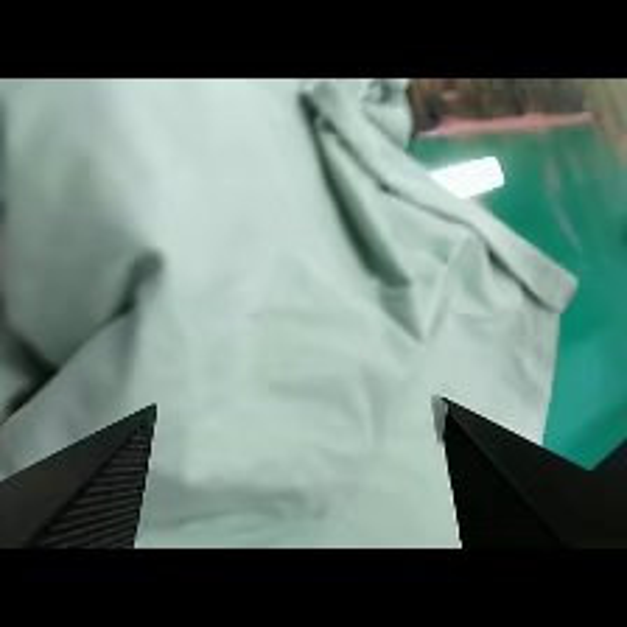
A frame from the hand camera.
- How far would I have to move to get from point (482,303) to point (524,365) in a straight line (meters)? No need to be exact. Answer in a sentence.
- Between point (482,303) and point (524,365), the distance is 0.07 m.
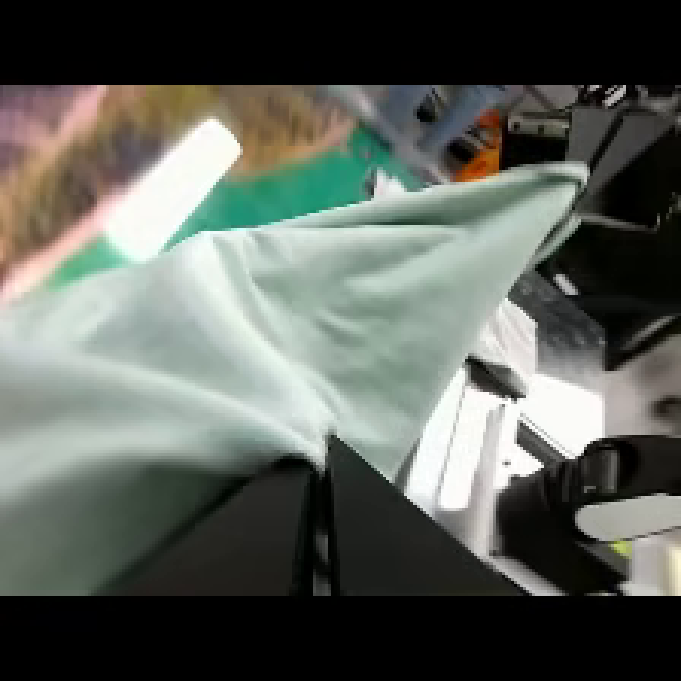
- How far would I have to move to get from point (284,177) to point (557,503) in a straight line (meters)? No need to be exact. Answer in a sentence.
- Between point (284,177) and point (557,503), the distance is 0.50 m.
